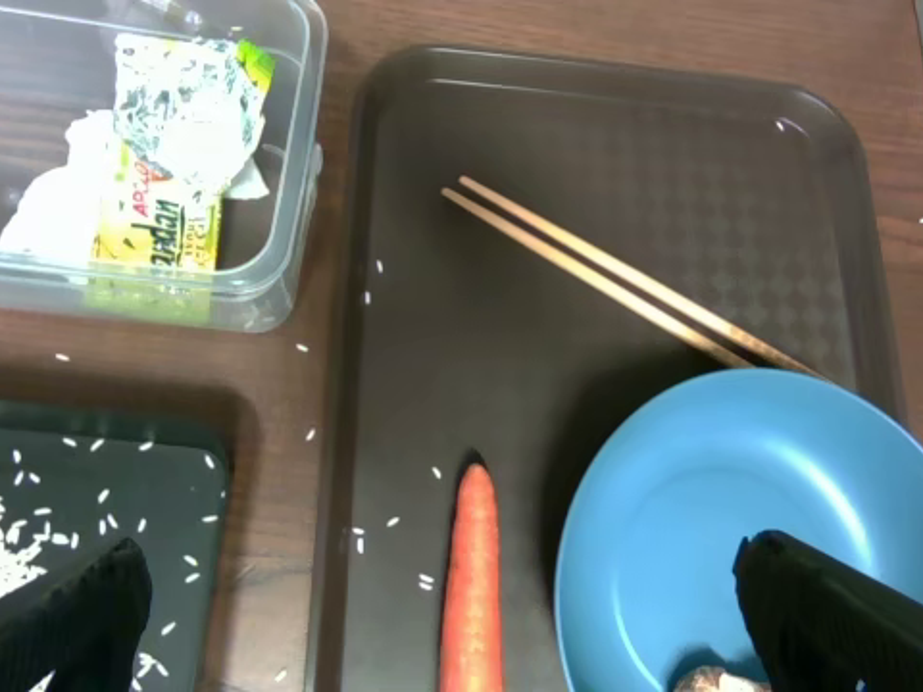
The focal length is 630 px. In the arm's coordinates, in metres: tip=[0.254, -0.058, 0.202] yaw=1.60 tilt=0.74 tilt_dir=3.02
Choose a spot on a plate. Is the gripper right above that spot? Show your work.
Plate: at (754, 452)
Going straight down, the gripper lands at: (381, 535)
Gap right in the image ~ 0.185 m
Gap up in the image ~ 0.041 m
Image right, in the arm's axes = (cos(yaw), sin(yaw)) = (cos(1.60), sin(1.60)) = (-0.029, 1.000)
Image up, in the arm's axes = (-sin(yaw), cos(yaw)) = (-1.000, -0.029)
Move = gap right * image right + gap up * image up = 0.185 * (-0.029, 1.000) + 0.041 * (-1.000, -0.029) = (-0.046, 0.184) m
Goal = tip + move = (0.254, -0.058) + (-0.046, 0.184) = (0.208, 0.126) m
Distance to move = sqrt((-0.046)**2 + 0.184**2) = 0.190 m
Lined up (within 0.02 m)? 0.190 >= 0.02, so no
